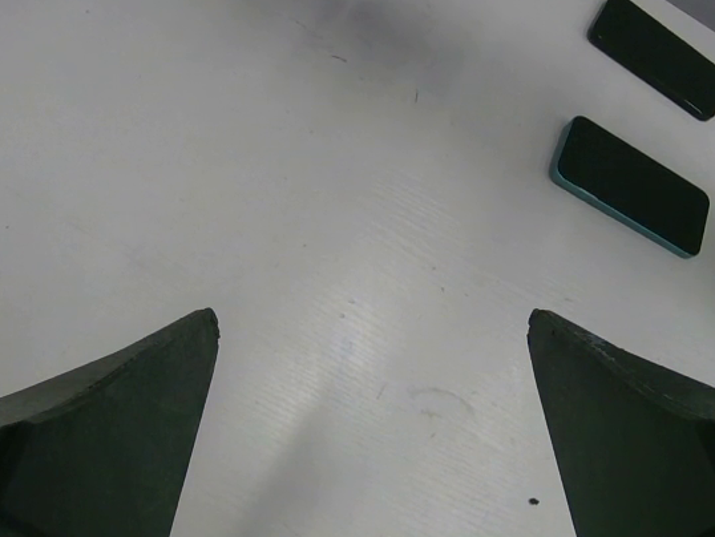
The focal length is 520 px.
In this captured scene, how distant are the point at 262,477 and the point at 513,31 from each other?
418 mm

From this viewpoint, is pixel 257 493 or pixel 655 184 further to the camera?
pixel 655 184

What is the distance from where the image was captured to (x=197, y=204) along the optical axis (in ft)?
1.132

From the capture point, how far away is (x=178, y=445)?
125 mm

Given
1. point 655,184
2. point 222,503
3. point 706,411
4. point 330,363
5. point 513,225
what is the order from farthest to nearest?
point 655,184
point 513,225
point 330,363
point 222,503
point 706,411

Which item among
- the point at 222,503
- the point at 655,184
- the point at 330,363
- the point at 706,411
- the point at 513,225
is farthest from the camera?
the point at 655,184

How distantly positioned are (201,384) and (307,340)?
7.64 inches

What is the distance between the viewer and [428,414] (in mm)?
336

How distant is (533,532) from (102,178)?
355mm

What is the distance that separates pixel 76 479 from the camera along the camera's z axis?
84mm

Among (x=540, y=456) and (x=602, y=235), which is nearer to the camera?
(x=540, y=456)

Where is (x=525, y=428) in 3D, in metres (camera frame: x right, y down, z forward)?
(0.113, 0.108, 0.347)

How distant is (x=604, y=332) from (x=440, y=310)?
13.2 centimetres

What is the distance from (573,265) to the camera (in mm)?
396

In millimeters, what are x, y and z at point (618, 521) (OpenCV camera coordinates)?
(48, 47, 95)

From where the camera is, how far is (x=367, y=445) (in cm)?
32.1

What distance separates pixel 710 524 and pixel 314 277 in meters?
0.291

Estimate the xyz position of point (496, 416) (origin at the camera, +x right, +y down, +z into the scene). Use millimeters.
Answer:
(93, 99, 345)

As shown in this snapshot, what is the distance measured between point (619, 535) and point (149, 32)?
16.11 inches

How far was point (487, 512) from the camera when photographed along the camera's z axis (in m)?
0.325

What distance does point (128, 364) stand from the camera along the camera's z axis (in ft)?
0.340

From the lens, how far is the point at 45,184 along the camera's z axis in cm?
32.7

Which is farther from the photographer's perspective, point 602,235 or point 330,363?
point 602,235
